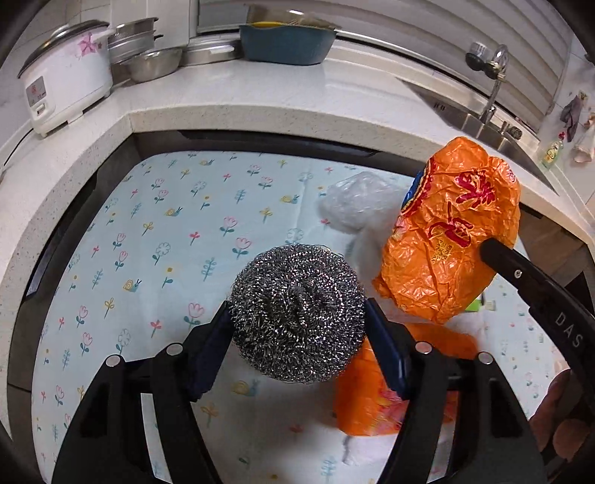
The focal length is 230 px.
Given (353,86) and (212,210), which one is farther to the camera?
(353,86)

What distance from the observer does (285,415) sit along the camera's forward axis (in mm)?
130

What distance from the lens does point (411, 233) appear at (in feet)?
0.462

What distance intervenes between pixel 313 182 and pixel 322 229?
74 millimetres

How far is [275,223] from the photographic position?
9.21 inches

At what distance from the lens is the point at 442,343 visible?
0.148 metres

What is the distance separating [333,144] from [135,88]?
0.473 m

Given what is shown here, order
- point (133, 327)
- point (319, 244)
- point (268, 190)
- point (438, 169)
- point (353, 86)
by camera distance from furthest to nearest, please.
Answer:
point (353, 86) → point (268, 190) → point (319, 244) → point (133, 327) → point (438, 169)

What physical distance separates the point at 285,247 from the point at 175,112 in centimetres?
28.9

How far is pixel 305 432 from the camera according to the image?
0.403 ft

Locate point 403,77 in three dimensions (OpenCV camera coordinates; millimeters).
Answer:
(378, -585, 607)

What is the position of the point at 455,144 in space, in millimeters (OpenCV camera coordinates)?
(112, -69, 124)

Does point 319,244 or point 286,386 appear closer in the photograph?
point 286,386

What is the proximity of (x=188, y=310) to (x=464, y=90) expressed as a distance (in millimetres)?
1075

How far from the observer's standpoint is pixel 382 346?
0.278 ft

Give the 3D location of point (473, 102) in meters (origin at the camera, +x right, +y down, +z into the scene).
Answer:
(0.715, -0.565, 0.603)

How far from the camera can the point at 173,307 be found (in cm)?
17.0

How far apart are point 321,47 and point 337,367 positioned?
65.1cm

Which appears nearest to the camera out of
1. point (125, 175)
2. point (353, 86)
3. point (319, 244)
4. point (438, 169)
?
point (438, 169)

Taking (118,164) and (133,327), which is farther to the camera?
(118,164)

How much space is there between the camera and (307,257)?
0.116m

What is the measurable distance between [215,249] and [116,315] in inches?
4.68

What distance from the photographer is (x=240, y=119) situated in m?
0.273
